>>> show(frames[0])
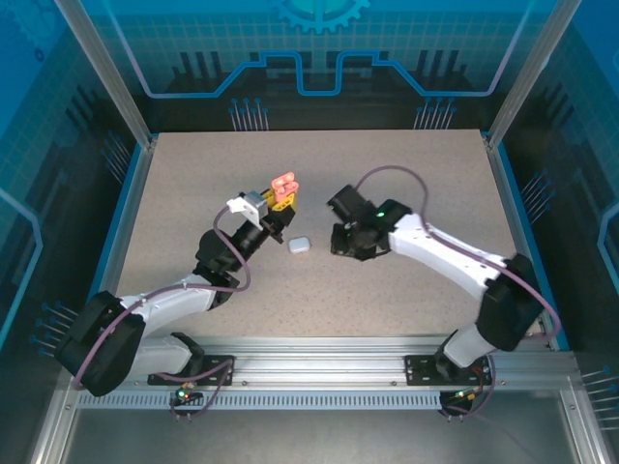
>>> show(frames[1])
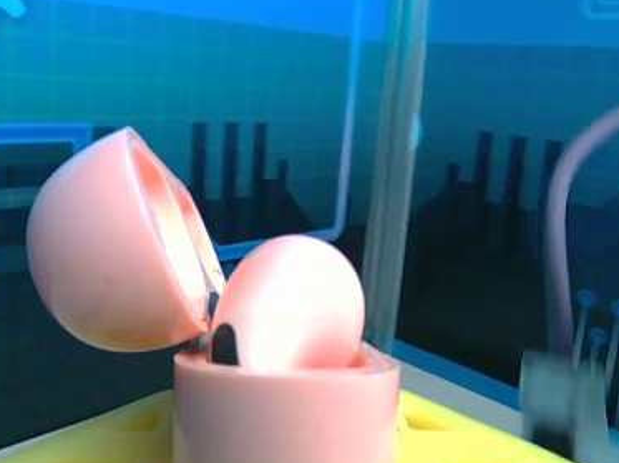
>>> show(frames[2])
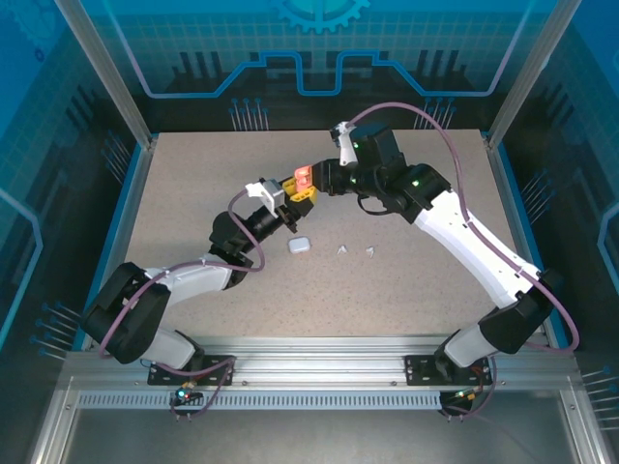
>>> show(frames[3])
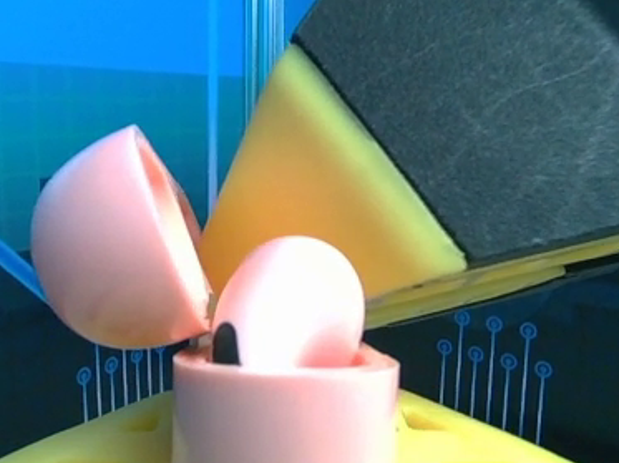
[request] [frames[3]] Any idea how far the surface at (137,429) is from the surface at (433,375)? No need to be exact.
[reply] 74 cm.
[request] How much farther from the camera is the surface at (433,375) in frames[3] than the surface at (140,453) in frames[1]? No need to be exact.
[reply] 71 cm.
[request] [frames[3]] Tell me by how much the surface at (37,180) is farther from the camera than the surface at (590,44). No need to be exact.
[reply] 52 cm.
